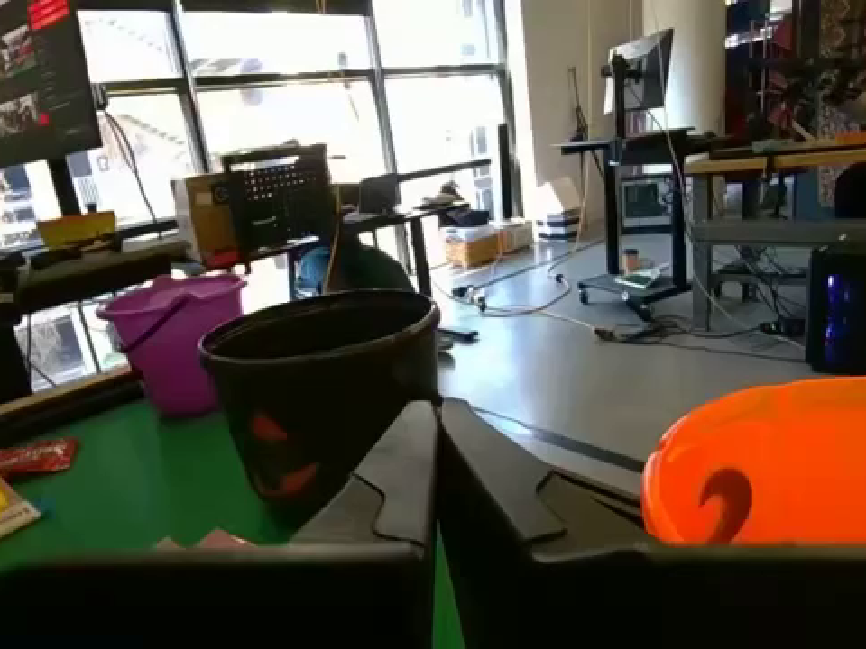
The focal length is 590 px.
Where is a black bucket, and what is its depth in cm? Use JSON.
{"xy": [320, 363], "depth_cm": 35.2}
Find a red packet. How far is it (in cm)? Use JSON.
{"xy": [46, 457], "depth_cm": 58.4}
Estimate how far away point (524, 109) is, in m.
4.823
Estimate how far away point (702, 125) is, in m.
3.553
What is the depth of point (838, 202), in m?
2.547
